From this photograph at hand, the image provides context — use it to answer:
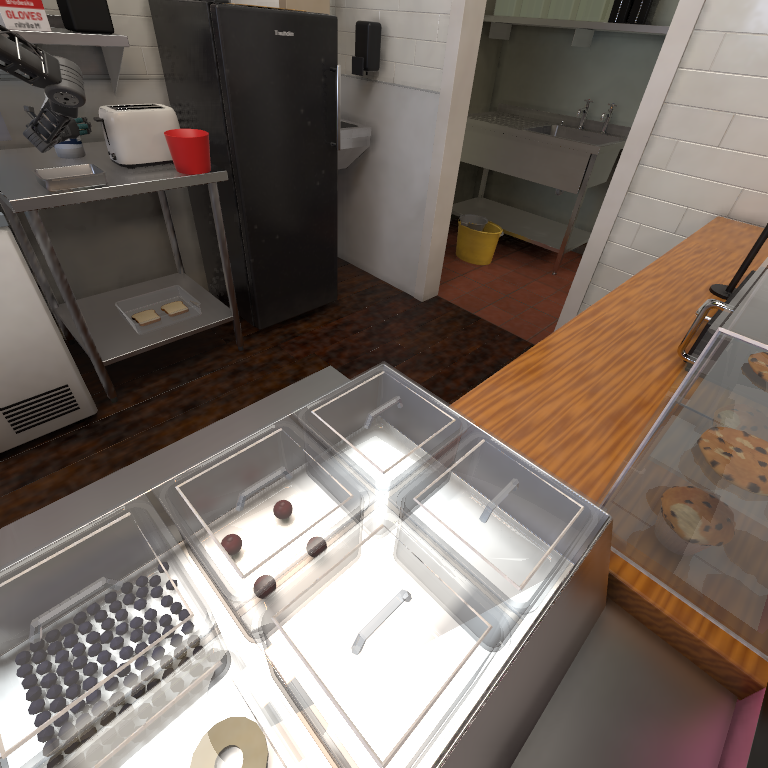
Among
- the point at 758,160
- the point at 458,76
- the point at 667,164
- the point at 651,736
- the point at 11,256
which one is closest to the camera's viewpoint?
the point at 651,736

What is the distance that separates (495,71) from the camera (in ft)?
11.79

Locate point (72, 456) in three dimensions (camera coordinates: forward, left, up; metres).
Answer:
(1.709, 1.235, -0.287)

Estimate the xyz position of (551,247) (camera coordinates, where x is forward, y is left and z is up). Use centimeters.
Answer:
(327.3, -127.2, 103.7)

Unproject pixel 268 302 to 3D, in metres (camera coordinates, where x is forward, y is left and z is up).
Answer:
(2.353, 0.630, 0.445)

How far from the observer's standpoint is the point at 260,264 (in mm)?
2197

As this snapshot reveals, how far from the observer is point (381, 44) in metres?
2.31

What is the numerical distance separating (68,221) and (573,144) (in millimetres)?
2984

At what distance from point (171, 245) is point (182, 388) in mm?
874

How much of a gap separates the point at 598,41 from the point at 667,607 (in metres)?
3.89

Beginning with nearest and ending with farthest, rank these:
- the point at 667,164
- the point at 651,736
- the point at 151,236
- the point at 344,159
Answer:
the point at 651,736 → the point at 667,164 → the point at 151,236 → the point at 344,159

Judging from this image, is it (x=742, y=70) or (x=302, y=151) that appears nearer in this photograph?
(x=742, y=70)

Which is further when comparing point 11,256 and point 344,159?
point 344,159

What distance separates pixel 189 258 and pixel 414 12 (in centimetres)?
174.2

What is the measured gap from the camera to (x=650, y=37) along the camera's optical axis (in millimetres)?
2834

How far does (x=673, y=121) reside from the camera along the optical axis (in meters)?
1.59

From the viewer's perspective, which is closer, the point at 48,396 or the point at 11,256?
the point at 11,256

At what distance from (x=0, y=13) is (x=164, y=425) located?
58.77 inches

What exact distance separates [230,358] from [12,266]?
98.7 cm

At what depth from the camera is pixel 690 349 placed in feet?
2.61

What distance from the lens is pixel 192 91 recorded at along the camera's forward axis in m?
1.88

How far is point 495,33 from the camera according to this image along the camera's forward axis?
10.830 feet

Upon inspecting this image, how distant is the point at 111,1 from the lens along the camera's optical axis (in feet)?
5.84
